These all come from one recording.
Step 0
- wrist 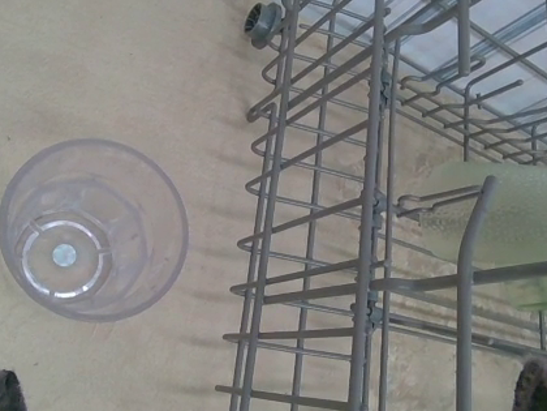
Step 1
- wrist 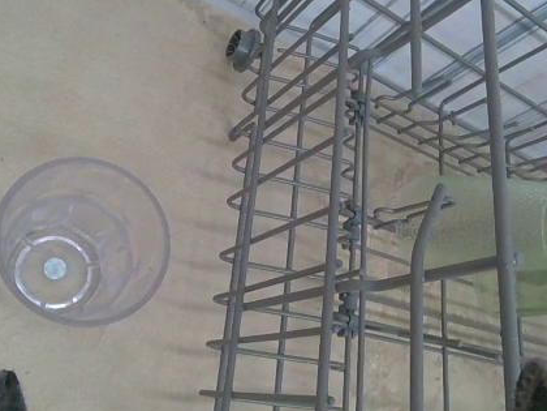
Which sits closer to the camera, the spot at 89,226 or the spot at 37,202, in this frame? spot at 37,202
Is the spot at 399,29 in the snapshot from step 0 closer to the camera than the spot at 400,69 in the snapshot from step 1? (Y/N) Y
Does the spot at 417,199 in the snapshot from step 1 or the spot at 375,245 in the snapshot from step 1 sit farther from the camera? spot at 375,245 in the snapshot from step 1
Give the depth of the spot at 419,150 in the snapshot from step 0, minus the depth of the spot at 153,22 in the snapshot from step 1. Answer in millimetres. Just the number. 89
